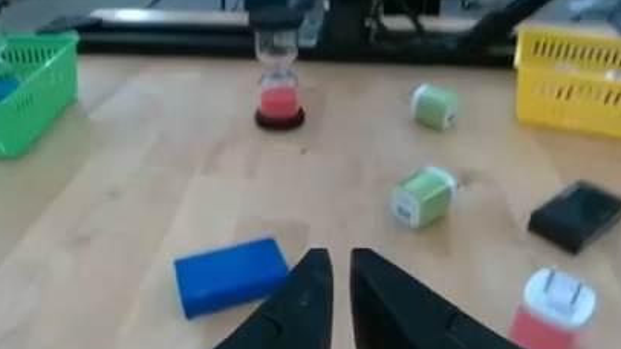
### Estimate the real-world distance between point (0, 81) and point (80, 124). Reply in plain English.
It comes to 9.7 cm.

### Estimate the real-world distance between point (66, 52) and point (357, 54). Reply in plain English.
It comes to 30.1 cm.

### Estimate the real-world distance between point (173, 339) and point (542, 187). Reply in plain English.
It comes to 28.3 cm.

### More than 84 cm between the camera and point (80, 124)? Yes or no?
no

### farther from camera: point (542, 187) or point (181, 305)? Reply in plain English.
My answer is point (542, 187).

